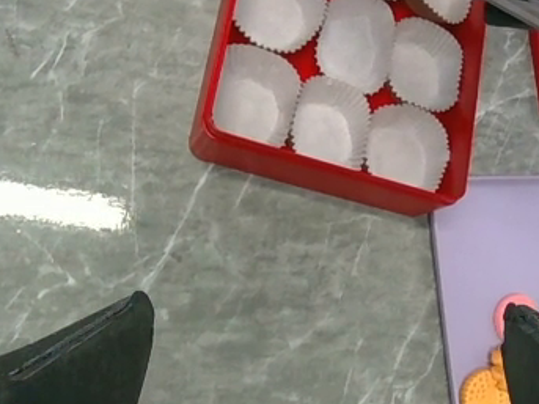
If an object sitting exactly at the photo's centre swapped places with the lilac tray seen at (500,246), which way would the lilac tray seen at (500,246) move, left or right?
1) left
2) right
Answer: 1) left
Starting from the middle of the photo, should the arm slide right or left to touch the lilac tray seen at (500,246)?
1) right
2) left
Answer: 1) right
